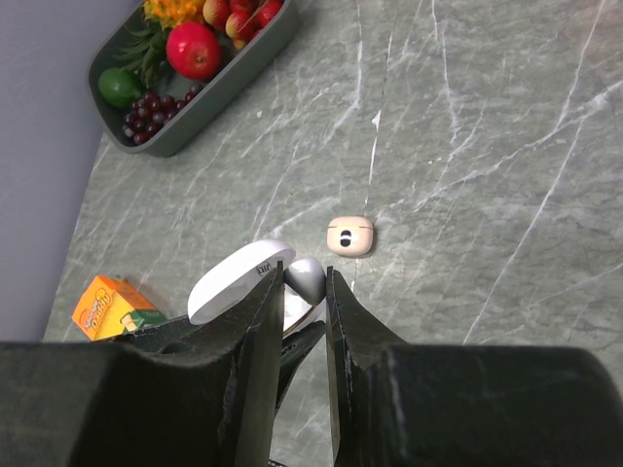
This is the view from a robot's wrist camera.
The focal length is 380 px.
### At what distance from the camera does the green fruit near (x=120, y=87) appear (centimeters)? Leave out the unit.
60.4

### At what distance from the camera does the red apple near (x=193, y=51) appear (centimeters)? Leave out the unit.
54.4

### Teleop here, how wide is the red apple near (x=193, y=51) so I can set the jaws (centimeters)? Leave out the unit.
7.7

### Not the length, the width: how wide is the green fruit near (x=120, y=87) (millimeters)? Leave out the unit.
68

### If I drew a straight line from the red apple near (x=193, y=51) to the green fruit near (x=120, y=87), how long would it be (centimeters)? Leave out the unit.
15.1

